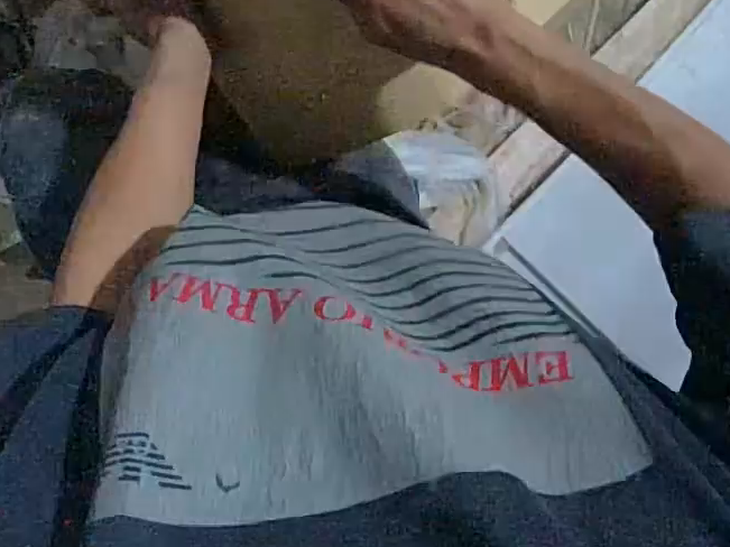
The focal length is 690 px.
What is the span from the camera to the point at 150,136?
421 mm

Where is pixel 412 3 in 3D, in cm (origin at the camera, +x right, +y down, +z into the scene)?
(3.1, -15.5, 38.1)

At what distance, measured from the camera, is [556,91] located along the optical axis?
1.228 feet

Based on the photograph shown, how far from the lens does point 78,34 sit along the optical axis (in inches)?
43.78

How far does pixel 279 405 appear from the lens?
10.44 inches

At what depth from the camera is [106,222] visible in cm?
38.9

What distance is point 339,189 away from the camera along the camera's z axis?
1.922 ft

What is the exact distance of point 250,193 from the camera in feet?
1.843

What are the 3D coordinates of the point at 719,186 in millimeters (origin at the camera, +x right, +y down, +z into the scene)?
(199, -42, 347)

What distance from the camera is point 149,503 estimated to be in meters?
0.223

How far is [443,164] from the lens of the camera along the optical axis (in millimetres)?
1604
